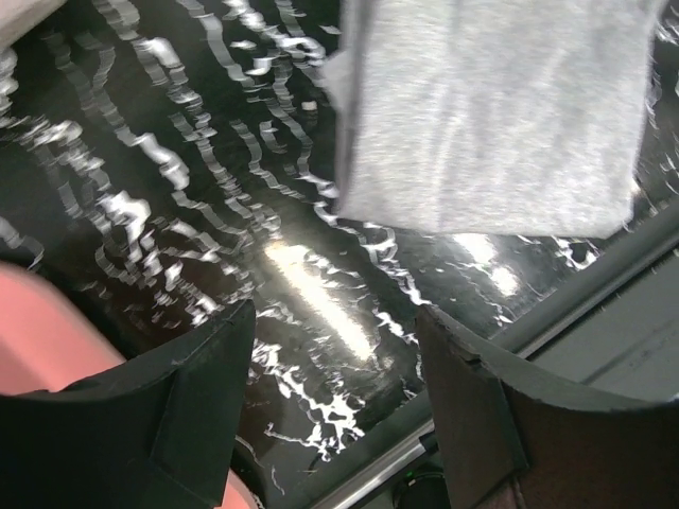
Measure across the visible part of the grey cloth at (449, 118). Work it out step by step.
True size ≈ 22.5 cm
Endpoints: (340, 118), (644, 118)
Size in pixels = 644 − 340 = 304 px
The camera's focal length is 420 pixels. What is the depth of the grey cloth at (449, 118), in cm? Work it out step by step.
Depth = focal length × true size ÷ size in pixels = 420 × 22.5 ÷ 304 = 31.1 cm
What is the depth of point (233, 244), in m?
0.350
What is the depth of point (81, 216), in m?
0.341
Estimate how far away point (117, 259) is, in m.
0.349
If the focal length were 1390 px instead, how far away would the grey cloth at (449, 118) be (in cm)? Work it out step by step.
Depth = focal length × true size ÷ size in pixels = 1390 × 22.5 ÷ 304 = 102.9 cm
